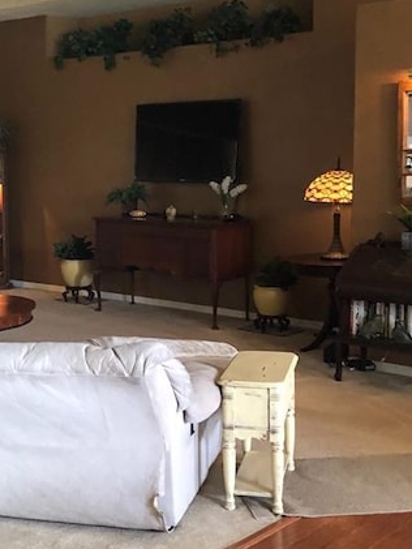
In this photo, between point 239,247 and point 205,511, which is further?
point 239,247

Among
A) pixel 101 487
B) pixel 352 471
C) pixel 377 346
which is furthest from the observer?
pixel 377 346

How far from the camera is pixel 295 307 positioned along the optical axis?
7353mm

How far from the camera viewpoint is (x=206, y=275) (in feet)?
24.1

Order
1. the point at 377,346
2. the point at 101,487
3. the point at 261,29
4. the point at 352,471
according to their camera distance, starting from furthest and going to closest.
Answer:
the point at 261,29 > the point at 377,346 > the point at 352,471 > the point at 101,487

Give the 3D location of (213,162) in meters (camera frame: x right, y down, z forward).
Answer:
(0.06, -0.98, 7.65)

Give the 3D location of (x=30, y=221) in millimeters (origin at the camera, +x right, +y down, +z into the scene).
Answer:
(-1910, -582, 9425)

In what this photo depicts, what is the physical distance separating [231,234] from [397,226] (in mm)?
1827

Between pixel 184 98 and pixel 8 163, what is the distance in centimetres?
255

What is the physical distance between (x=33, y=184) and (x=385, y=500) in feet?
20.8

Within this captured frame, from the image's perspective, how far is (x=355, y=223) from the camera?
19.8ft

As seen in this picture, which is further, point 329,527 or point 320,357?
point 320,357

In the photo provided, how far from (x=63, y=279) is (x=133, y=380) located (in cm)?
565

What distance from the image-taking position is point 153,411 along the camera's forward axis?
10.9ft

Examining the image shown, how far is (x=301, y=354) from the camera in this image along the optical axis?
6.42 m

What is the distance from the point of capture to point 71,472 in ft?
11.4

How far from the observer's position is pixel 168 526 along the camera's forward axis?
3501 mm

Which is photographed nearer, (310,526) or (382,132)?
(310,526)

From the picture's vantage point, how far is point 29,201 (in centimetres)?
940

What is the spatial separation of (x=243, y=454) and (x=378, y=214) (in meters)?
2.27

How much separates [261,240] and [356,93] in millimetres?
1963

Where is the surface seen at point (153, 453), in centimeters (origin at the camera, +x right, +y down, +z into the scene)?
(-21, 69, 338)

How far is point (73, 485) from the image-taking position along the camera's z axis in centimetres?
349
